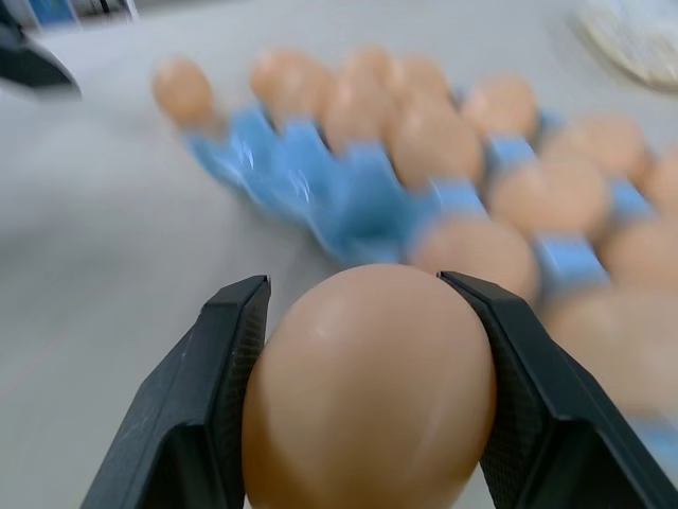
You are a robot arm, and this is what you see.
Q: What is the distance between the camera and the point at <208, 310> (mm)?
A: 78mm
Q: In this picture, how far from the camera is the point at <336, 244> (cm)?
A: 18.0cm
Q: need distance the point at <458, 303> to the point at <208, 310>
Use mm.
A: 46mm
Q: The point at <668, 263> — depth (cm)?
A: 14.3cm
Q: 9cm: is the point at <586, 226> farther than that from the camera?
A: yes
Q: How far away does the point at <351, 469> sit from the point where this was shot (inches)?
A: 2.4in
